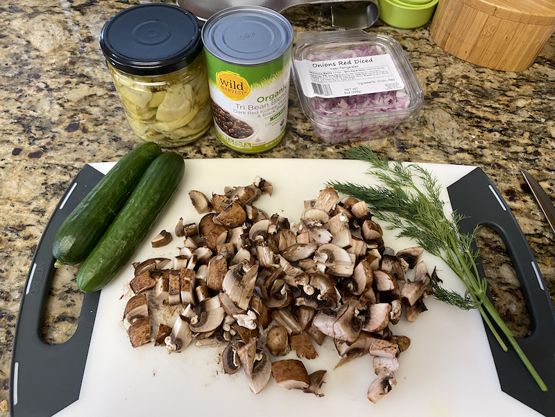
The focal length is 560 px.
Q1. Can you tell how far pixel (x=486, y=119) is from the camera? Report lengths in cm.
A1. About 58 cm from the camera.

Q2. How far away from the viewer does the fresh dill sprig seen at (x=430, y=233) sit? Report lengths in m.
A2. It's about 0.47 m away.

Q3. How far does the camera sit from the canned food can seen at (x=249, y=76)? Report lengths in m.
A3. 0.44 m.

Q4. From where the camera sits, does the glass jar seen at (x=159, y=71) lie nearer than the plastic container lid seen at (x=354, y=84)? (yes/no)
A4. yes

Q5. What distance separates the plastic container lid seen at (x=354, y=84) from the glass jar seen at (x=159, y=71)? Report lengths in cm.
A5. Around 19 cm.

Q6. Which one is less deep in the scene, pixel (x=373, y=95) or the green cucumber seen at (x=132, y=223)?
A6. The green cucumber seen at (x=132, y=223).

